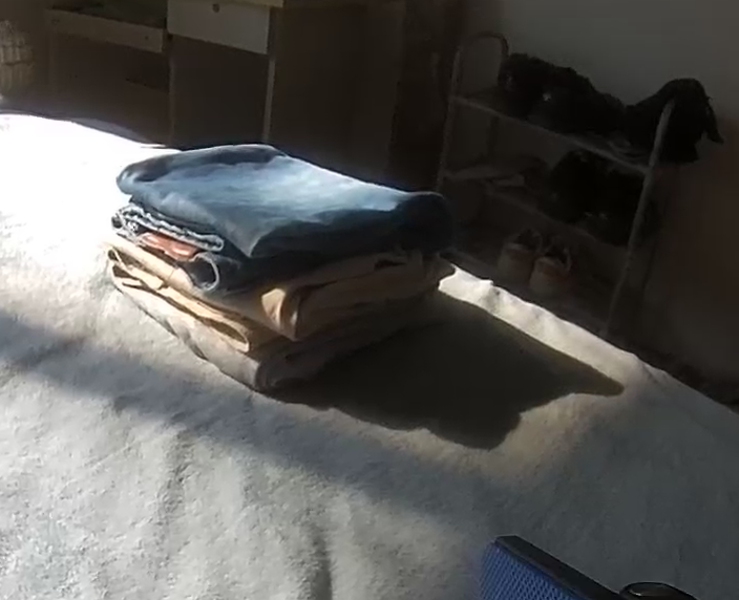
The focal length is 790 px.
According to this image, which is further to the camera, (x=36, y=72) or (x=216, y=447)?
(x=36, y=72)

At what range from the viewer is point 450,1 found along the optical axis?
5.220ft

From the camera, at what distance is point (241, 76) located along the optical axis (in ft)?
4.97

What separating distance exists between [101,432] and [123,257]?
0.649 ft

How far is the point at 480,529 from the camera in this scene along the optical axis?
20.72 inches

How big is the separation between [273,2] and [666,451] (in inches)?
42.21

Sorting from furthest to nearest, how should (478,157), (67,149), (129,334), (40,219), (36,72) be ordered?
(478,157) > (36,72) > (67,149) > (40,219) > (129,334)

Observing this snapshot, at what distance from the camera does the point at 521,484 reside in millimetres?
578

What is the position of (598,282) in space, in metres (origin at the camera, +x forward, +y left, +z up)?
(1.539, -0.467, 0.039)

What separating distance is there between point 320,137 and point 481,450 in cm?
115.5

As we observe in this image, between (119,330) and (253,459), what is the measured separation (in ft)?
0.63

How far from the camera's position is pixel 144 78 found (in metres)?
1.63

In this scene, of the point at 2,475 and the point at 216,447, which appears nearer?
the point at 2,475

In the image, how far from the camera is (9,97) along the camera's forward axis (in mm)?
1193

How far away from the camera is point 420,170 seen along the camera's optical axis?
67.94 inches

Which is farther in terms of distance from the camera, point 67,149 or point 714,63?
point 714,63

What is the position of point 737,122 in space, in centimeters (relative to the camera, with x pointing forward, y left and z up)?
(138.0, -72.6, 34.8)

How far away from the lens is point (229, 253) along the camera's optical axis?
59.4 cm

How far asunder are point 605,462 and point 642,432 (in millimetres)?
71

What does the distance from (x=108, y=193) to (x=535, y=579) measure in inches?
34.36

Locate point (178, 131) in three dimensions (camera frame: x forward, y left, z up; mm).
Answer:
(1607, 397, 364)

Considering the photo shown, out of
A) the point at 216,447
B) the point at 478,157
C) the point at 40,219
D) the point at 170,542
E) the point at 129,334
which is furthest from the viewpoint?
the point at 478,157

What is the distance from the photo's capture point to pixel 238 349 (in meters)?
0.61
